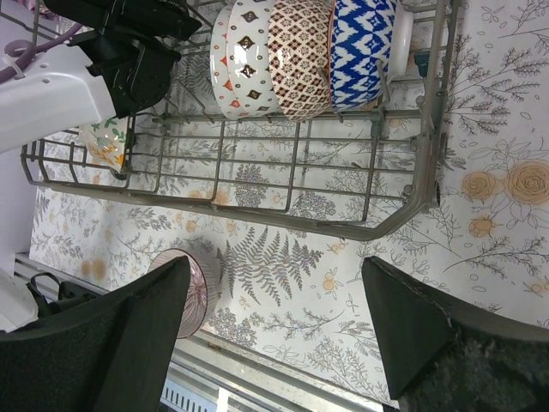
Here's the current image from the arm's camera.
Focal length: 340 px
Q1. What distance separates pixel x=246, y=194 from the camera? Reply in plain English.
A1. Seen from the camera, pixel x=246, y=194 lies at a depth of 0.447 m.

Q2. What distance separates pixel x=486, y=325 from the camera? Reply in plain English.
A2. Seen from the camera, pixel x=486, y=325 lies at a depth of 0.065 m.

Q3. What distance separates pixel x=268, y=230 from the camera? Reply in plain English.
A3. Seen from the camera, pixel x=268, y=230 lies at a depth of 0.428 m.

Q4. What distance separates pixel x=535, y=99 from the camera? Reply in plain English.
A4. Seen from the camera, pixel x=535, y=99 lies at a depth of 0.298 m.

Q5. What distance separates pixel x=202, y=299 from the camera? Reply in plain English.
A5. Seen from the camera, pixel x=202, y=299 lies at a depth of 0.407 m.

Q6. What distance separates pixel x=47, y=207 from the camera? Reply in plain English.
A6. Seen from the camera, pixel x=47, y=207 lies at a depth of 0.697 m.

